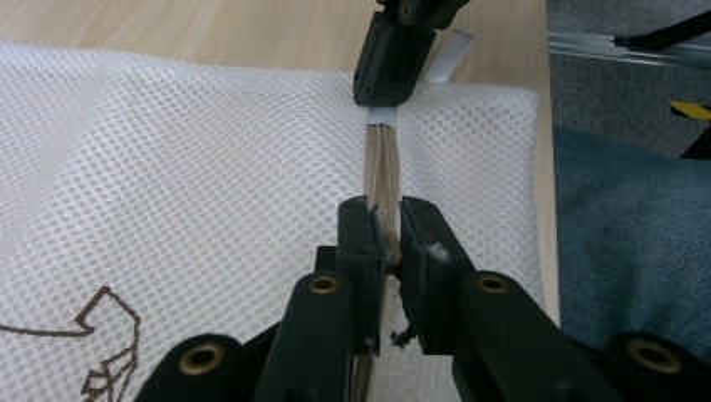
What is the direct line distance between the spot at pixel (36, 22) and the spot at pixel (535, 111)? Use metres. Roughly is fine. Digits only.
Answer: 0.28
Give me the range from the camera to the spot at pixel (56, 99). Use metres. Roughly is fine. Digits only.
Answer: 0.19
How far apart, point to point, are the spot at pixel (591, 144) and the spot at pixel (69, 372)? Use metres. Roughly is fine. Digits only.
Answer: 0.29
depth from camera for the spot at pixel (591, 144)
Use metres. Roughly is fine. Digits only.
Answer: 0.23
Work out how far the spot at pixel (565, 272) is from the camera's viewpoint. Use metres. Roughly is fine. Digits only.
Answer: 0.21
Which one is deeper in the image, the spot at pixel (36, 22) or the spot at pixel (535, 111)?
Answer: spot at pixel (36, 22)
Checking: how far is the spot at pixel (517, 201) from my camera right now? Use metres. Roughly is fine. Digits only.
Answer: 0.15
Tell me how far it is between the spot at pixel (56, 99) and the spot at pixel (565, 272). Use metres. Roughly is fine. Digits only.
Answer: 0.29
